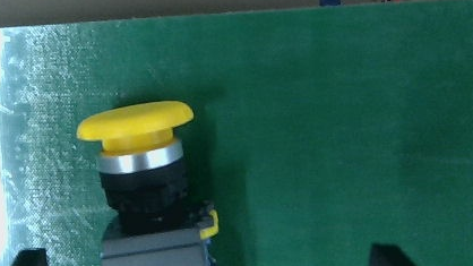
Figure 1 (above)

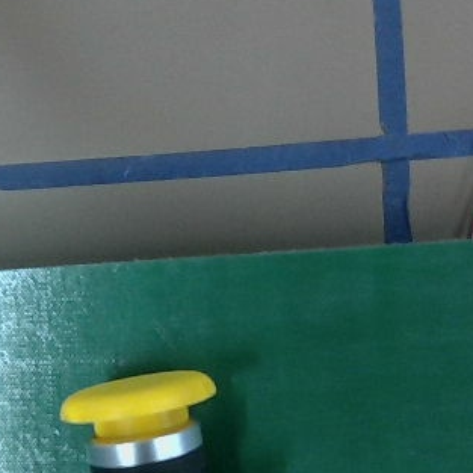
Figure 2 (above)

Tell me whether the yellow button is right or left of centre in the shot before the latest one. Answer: Left
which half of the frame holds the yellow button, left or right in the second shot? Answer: Left
